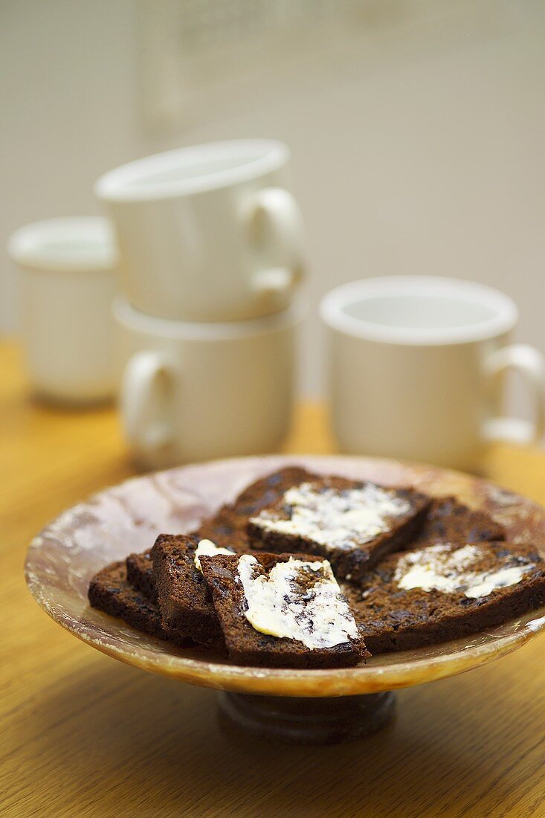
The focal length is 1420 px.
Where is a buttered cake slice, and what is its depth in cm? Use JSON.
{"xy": [340, 523], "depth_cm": 52.7}
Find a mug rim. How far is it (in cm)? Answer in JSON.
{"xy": [427, 288], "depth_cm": 71.6}
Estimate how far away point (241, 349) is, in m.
0.669
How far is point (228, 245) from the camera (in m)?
0.648
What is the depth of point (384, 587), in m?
0.507
